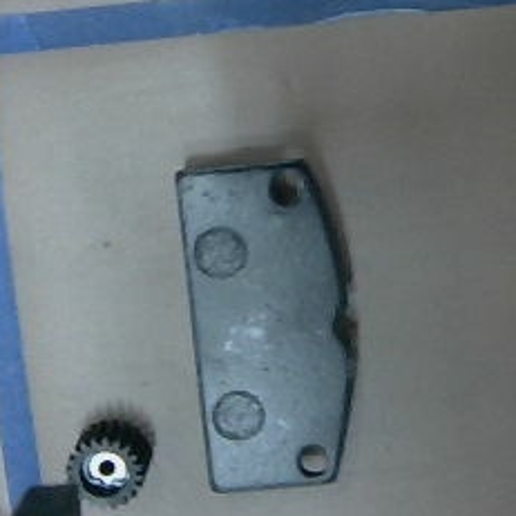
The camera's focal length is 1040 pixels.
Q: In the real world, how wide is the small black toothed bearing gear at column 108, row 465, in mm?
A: 20 millimetres.
